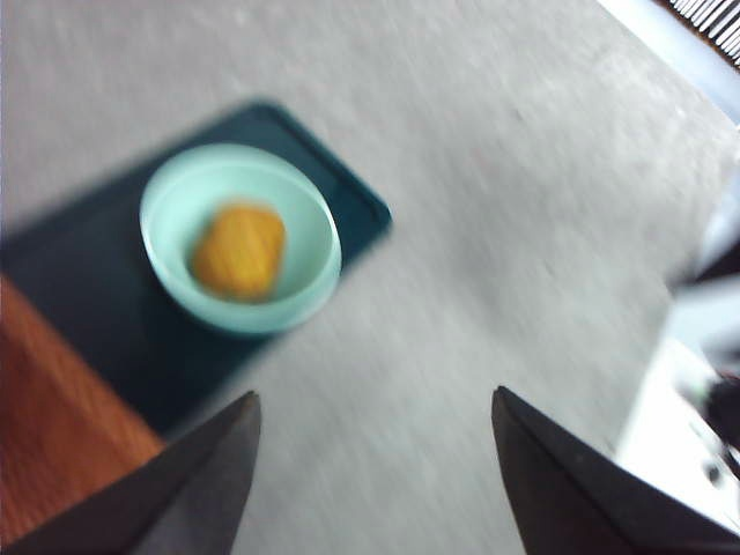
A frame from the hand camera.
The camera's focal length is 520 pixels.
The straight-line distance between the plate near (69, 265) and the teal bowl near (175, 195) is 7.9 cm.
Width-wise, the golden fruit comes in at 5.9 cm.
